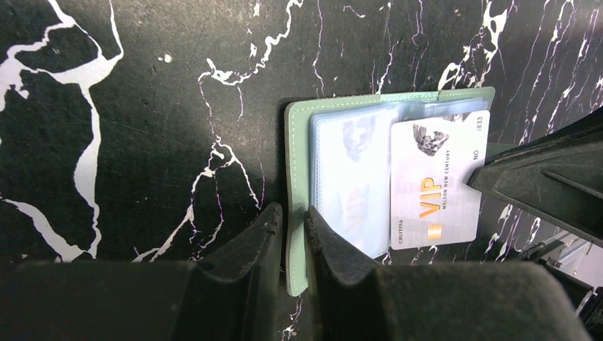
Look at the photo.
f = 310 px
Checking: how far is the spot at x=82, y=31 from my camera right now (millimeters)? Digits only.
90

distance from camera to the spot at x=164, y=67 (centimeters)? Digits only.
10.4

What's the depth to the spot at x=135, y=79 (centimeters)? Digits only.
10.1

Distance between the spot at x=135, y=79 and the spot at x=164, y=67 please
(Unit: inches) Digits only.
0.4

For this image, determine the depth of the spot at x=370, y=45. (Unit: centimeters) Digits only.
14.8

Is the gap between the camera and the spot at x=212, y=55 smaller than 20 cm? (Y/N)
Y.

